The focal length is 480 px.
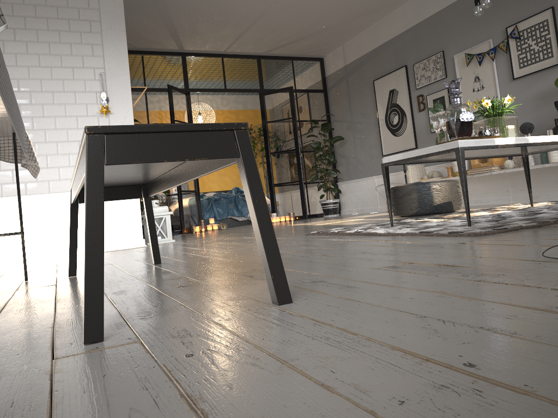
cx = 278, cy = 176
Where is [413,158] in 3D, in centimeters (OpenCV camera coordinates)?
(86, -11, 306)

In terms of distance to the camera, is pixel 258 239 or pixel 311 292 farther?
pixel 311 292

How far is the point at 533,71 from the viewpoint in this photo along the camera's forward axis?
5222 millimetres

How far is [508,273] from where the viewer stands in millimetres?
1227

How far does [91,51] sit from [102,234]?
13.8 ft

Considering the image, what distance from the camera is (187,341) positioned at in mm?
902

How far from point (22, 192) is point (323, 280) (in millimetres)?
3798

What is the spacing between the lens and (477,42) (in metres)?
5.89

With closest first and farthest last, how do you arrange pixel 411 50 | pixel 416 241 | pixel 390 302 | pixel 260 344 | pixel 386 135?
pixel 260 344, pixel 390 302, pixel 416 241, pixel 411 50, pixel 386 135

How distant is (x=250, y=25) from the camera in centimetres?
721

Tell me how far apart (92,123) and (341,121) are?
5.06 meters

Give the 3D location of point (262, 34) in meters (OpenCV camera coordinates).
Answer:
(-0.25, -2.24, 7.61)

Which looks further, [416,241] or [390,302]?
[416,241]

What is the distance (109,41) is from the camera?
4.81m

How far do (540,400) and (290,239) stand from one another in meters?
3.05

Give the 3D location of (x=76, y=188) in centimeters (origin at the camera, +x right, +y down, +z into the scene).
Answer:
(-73, 4, 173)

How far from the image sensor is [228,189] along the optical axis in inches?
430

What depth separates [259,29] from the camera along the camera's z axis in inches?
292

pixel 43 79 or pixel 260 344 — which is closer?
pixel 260 344

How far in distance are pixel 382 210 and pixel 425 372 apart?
24.2 feet

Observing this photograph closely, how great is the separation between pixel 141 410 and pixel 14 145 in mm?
2142

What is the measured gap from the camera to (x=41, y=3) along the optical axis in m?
4.59

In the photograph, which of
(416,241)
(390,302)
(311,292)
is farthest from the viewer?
(416,241)
